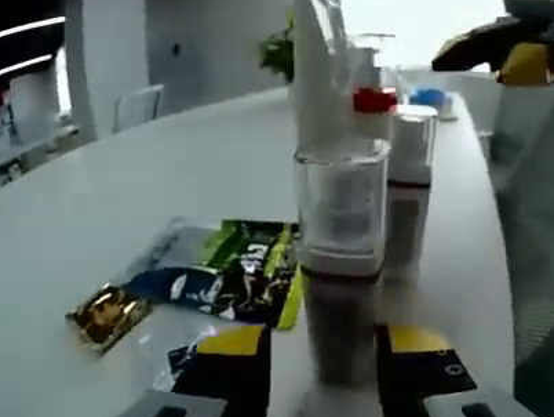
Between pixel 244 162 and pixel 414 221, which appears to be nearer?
pixel 414 221

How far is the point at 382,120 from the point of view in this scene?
0.16 meters

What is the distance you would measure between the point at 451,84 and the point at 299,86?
7.518 ft

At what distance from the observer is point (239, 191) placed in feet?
1.20

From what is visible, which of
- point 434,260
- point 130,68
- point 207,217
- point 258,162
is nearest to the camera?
point 434,260

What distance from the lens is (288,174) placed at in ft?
1.32

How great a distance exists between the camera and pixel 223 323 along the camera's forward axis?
7.09 inches

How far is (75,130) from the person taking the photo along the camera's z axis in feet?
6.03

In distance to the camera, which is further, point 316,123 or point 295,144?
point 295,144

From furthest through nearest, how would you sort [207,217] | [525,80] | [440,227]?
[207,217] → [440,227] → [525,80]

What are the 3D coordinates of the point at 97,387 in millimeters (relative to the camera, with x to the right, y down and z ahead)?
(-117, 111, 132)

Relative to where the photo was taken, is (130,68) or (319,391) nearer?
(319,391)

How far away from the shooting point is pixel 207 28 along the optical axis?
2470mm

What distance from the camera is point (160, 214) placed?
1.084 feet

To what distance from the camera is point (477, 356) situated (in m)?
0.12

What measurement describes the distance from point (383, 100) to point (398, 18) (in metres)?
2.31

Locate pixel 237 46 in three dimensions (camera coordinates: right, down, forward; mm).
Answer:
(-411, -1520, 2452)

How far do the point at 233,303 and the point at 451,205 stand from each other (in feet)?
0.82

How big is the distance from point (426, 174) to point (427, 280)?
0.09 m

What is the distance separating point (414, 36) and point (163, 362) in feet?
7.98

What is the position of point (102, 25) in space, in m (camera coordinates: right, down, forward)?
(-1.575, -1.535, 1.826)

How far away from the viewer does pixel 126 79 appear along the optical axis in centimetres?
227.5

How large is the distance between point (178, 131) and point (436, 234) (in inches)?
28.99
